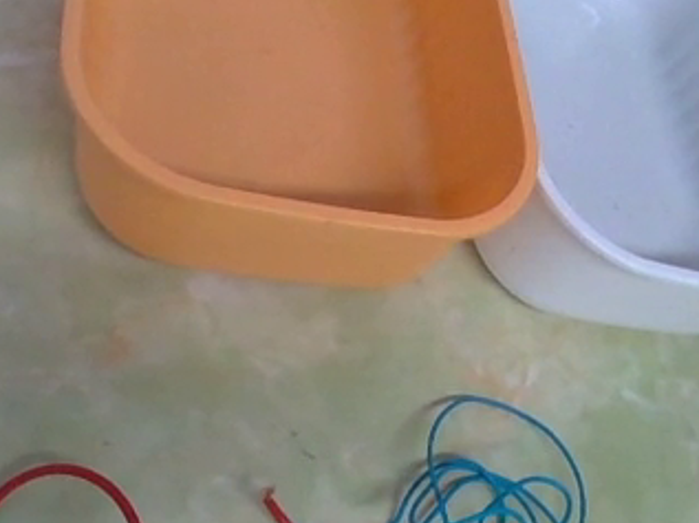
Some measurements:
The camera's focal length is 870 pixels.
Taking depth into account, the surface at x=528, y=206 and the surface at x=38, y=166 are 18 cm apart.
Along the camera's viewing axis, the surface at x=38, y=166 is 31 cm out.
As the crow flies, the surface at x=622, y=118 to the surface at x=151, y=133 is 25 cm.
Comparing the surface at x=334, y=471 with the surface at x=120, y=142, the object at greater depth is the surface at x=334, y=471.
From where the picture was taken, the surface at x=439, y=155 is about 36 cm away.
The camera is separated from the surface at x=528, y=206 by 32 cm.
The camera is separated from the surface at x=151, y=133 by 33 cm.
